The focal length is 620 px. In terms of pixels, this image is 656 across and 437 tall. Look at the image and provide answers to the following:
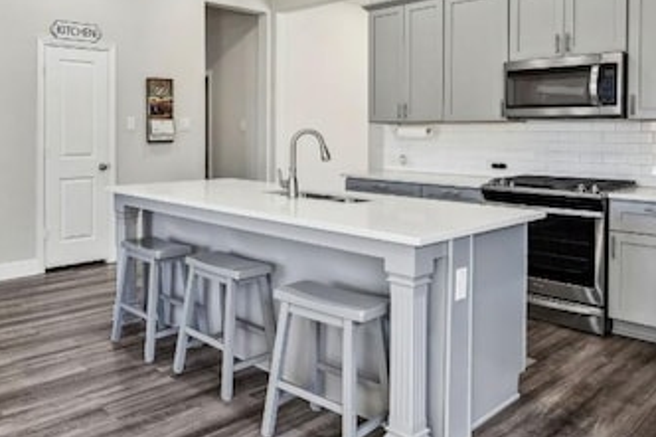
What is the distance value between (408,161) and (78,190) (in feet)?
9.70

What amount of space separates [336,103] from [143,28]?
2605 mm

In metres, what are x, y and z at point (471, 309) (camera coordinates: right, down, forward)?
(0.55, 0.35, 2.64)

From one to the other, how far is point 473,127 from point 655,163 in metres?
1.33

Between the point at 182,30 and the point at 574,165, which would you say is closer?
the point at 574,165

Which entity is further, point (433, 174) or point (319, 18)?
point (319, 18)

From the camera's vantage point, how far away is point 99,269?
5.25 m

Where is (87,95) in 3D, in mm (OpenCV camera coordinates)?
(-2117, -1075, 5150)

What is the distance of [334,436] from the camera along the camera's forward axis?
8.89ft

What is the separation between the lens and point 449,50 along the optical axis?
5.05 meters

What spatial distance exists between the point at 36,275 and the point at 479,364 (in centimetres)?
372

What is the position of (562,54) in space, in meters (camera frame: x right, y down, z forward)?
(1.60, -1.16, 4.49)

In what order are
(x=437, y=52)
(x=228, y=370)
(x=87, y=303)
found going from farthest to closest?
(x=437, y=52)
(x=87, y=303)
(x=228, y=370)

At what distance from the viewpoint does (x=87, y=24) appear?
5061mm

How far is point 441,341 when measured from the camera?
2525mm

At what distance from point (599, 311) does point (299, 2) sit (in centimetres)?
408

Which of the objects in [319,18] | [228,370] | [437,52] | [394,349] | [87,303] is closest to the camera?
[394,349]

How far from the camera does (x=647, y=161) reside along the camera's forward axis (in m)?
4.55

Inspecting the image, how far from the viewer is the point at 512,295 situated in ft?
9.71

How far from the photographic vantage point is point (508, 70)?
15.5 ft

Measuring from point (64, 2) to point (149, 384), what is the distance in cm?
349

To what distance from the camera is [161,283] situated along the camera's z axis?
147 inches

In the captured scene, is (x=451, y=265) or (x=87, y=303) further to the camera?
(x=87, y=303)
